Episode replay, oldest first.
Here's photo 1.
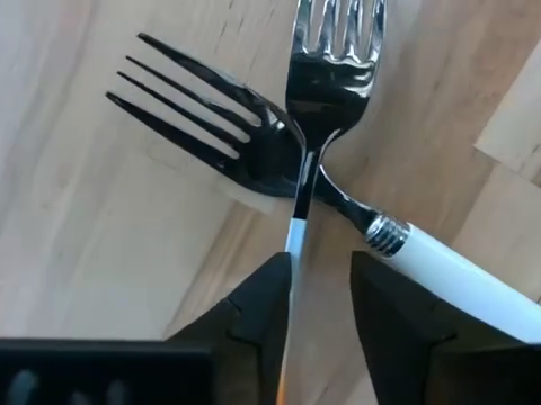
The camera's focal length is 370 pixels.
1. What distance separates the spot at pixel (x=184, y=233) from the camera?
I'd estimate 10.1 cm.
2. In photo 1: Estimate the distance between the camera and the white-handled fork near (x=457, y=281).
10.0 cm.
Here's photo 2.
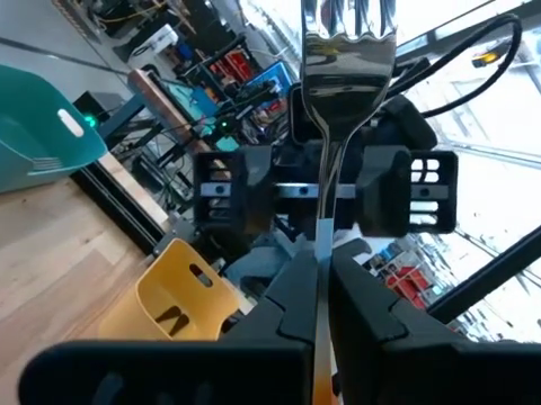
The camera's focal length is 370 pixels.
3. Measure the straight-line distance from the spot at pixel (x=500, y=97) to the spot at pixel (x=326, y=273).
Best guess: 400.8 cm.
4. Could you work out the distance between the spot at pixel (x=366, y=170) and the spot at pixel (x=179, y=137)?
roughly 152.4 cm
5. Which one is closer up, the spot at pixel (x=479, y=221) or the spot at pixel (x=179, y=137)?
Should be the spot at pixel (x=179, y=137).
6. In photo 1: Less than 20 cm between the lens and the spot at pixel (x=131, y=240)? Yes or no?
yes
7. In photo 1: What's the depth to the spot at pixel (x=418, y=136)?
About 9.4 cm.
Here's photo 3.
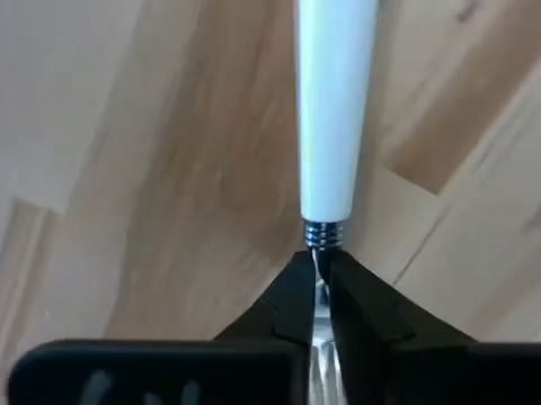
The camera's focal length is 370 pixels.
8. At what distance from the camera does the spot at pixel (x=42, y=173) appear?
The depth is 8.2 cm.
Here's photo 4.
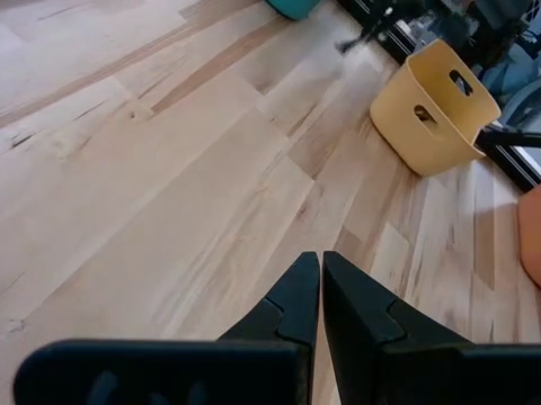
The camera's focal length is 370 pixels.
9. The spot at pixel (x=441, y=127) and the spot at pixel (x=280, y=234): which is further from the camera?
The spot at pixel (x=441, y=127), by depth.
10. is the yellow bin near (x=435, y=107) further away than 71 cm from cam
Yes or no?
no
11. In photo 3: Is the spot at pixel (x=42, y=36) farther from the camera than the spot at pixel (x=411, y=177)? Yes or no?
no
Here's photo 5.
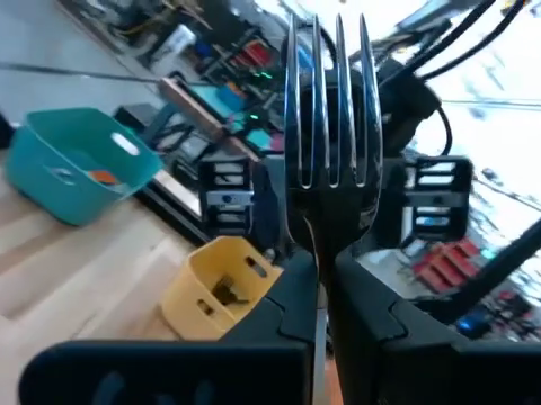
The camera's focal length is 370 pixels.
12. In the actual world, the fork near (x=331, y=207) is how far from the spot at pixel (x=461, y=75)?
About 479.7 cm, straight-line.
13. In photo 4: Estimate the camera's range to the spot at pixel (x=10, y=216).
The depth is 20.1 cm.
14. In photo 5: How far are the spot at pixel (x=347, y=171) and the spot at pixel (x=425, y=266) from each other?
Approximately 437.6 cm.
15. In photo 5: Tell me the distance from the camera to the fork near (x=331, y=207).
I'd say 8.8 cm.
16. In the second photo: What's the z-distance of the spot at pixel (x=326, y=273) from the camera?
9.1 cm or so.
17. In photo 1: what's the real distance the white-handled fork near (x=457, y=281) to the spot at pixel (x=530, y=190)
My estimate is 3.4 cm.
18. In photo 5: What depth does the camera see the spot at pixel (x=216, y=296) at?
The spot at pixel (x=216, y=296) sits about 57.8 cm away.
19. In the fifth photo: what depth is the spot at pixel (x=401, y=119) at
It's about 29.5 cm away.
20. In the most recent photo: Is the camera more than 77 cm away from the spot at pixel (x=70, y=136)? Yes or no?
no
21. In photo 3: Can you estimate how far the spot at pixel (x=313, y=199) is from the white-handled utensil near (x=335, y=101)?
Estimated: 2.4 cm.
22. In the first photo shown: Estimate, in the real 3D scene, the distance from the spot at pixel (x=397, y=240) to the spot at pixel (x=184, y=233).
Roughly 5.8 cm.
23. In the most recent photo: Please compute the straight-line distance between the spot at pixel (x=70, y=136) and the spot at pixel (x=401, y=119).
roughly 51.4 cm
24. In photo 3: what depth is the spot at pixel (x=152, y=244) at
Approximately 9.3 cm.
